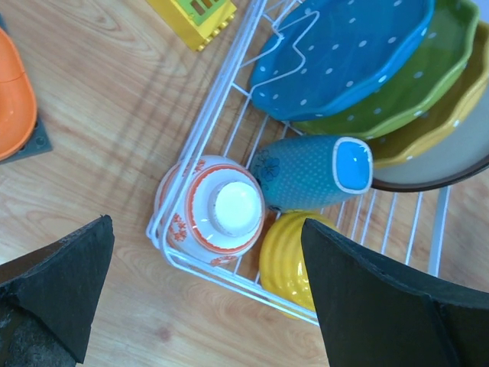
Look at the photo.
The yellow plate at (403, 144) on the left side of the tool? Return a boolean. false
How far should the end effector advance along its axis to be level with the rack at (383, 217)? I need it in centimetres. 19.8 cm ahead.
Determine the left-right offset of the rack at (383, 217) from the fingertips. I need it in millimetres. 263 mm right to line up with the rack at (383, 217).
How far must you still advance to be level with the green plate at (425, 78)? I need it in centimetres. About 17.8 cm.
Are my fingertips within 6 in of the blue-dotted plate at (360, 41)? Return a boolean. false
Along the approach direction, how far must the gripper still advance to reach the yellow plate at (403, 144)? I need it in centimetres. 14.8 cm forward.
